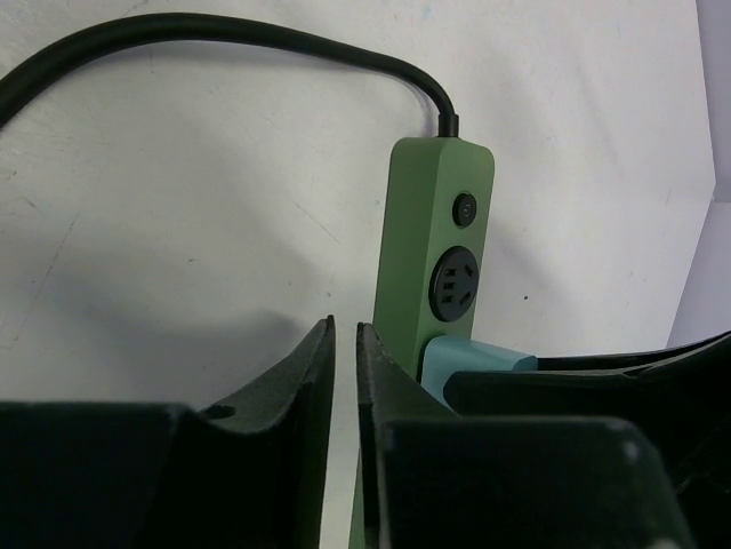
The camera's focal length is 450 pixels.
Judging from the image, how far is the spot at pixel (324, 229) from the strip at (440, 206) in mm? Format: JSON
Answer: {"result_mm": 51}
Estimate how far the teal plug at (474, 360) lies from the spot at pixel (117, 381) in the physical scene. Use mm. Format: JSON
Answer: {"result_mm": 134}
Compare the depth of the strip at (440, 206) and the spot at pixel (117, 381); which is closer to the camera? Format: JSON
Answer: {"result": "spot at pixel (117, 381)"}
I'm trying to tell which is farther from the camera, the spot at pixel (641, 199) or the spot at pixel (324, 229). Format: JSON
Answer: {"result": "spot at pixel (641, 199)"}
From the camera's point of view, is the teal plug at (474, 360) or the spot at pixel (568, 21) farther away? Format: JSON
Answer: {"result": "spot at pixel (568, 21)"}
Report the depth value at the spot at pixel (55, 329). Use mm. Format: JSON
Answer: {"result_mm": 129}
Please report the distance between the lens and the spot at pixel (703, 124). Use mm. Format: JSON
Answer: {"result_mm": 604}
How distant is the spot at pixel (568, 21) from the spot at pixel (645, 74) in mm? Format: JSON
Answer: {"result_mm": 176}
